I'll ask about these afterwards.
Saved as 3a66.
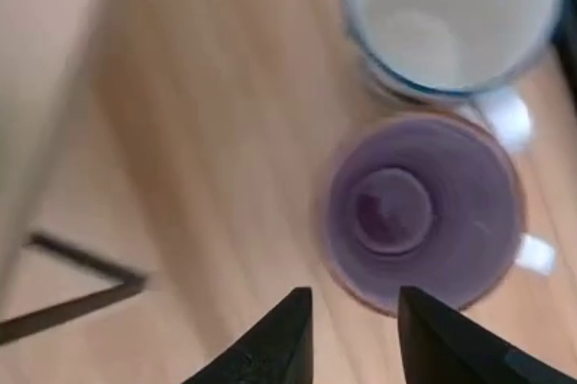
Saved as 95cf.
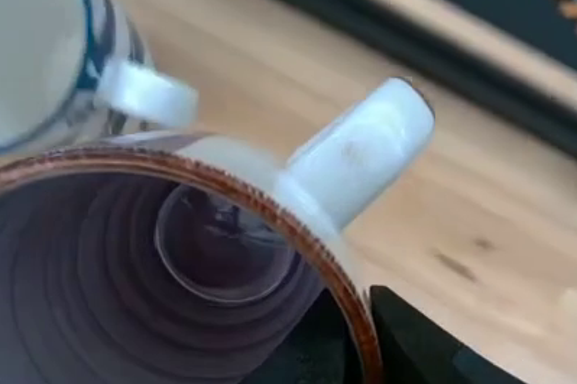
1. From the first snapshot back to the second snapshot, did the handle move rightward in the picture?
no
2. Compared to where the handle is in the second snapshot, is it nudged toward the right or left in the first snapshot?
right
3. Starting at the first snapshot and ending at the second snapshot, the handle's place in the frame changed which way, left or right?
left
